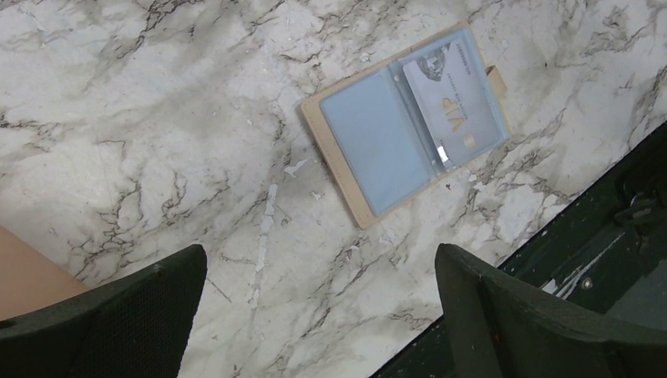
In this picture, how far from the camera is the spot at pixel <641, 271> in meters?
0.404 m.
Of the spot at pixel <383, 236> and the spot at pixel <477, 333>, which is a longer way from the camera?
The spot at pixel <383, 236>.
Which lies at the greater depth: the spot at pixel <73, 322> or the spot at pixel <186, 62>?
The spot at pixel <186, 62>.
